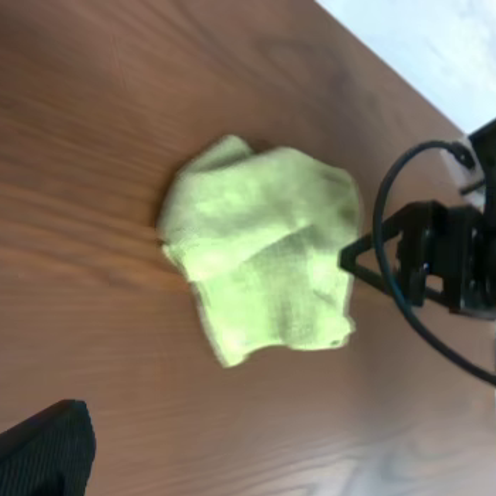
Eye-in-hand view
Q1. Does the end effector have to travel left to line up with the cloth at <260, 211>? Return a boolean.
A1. true

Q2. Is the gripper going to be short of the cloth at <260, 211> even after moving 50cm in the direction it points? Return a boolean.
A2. false

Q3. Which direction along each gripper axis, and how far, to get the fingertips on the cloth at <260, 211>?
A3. left 2.6cm; down 5.0cm; forward 25.5cm

